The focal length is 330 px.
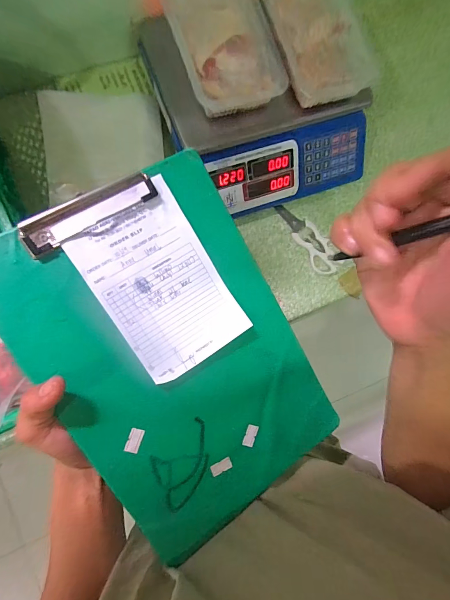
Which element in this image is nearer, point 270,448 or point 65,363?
point 65,363

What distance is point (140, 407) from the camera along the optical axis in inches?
11.60

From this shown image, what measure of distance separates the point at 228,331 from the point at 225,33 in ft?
1.460

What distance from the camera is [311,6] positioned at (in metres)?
0.519

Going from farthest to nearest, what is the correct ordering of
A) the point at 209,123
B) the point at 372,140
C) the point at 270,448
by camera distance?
the point at 372,140, the point at 209,123, the point at 270,448

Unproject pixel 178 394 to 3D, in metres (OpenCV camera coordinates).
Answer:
(-0.044, 0.089, 0.305)

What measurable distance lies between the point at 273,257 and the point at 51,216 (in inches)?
16.64

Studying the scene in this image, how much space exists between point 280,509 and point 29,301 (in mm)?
289

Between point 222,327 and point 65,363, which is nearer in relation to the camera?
point 65,363

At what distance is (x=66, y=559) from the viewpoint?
0.290 metres

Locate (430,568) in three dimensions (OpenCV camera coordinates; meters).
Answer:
(0.141, 0.184, 0.211)

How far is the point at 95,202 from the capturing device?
293mm

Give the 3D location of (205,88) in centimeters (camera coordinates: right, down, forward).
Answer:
(-2.8, -30.2, 49.2)

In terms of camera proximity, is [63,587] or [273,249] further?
[273,249]

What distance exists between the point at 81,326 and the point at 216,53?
433mm

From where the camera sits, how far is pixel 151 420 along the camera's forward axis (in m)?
0.298

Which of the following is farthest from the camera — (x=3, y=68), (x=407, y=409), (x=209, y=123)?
(x=3, y=68)

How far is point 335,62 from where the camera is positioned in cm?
51.0

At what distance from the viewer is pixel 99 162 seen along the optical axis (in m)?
0.601

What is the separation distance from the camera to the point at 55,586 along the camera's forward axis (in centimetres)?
28.7

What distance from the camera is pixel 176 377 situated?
0.303 meters

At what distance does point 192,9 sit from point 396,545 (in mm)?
678

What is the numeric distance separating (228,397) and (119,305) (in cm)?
13.6
